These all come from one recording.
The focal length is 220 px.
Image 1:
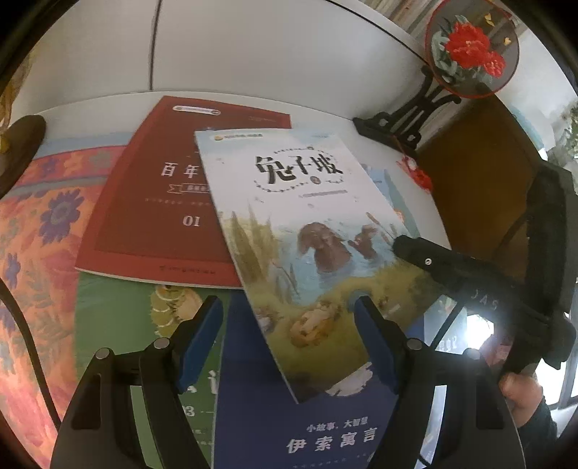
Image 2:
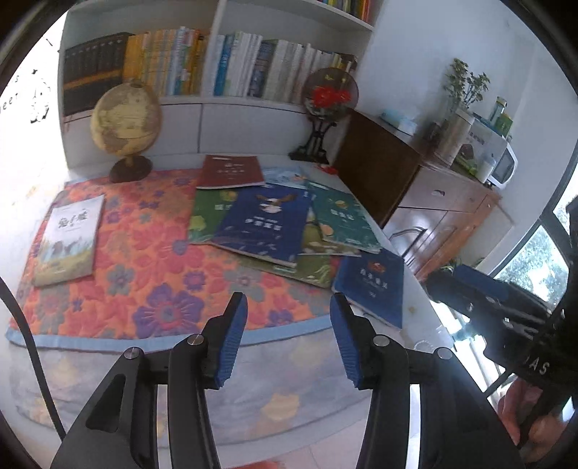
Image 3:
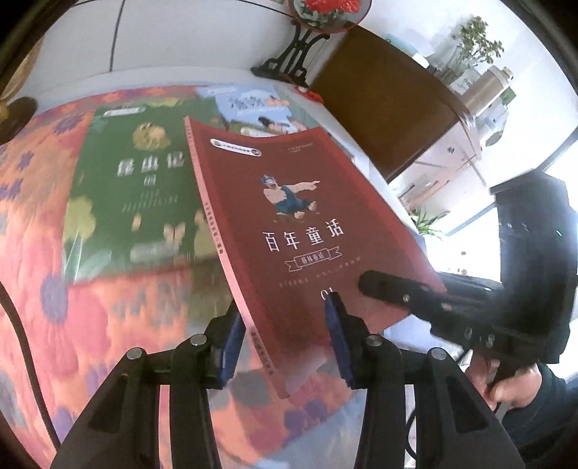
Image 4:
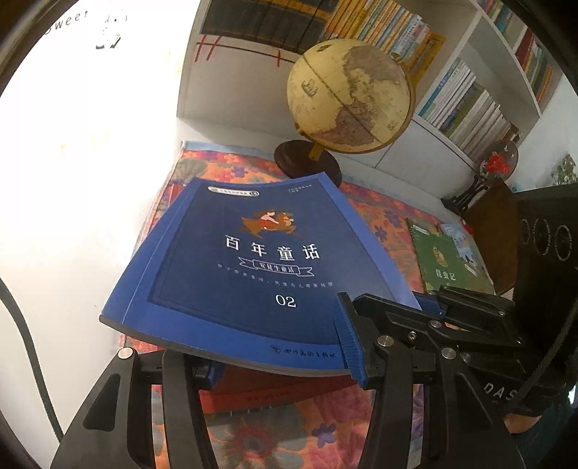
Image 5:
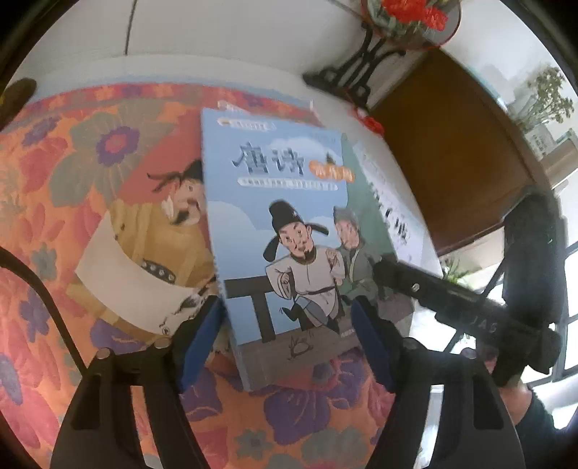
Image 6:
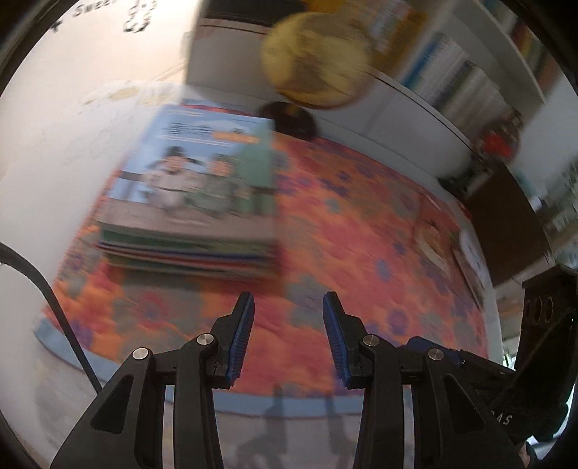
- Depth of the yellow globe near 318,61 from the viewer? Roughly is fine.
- 24 cm
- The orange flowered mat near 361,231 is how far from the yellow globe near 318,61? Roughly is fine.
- 26 cm
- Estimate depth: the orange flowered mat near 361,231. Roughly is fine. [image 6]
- 31 cm
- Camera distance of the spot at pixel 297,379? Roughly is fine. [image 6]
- 18 cm
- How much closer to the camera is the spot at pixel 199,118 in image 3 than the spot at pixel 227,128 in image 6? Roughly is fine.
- 4 cm
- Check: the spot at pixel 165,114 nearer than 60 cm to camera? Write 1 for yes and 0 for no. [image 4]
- 1
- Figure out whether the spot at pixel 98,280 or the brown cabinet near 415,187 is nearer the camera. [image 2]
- the spot at pixel 98,280
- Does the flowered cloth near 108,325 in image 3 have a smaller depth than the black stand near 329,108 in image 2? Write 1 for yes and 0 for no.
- 1
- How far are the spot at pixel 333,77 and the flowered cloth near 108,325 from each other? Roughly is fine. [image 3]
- 65 cm
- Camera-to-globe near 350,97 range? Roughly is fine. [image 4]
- 22 cm
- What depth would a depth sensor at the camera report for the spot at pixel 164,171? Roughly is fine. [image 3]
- 17 cm
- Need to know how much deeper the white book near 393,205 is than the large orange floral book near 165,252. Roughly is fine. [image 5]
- 15 cm
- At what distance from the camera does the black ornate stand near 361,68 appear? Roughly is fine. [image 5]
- 31 cm
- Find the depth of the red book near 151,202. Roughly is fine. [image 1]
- 14 cm
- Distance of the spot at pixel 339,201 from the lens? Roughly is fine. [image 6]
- 33 cm
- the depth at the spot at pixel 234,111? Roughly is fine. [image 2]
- 59 cm
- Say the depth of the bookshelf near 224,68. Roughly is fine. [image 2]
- 50 cm
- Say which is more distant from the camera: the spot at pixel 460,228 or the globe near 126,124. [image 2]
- the spot at pixel 460,228
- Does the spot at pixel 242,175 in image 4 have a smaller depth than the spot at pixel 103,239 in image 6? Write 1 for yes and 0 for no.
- 0
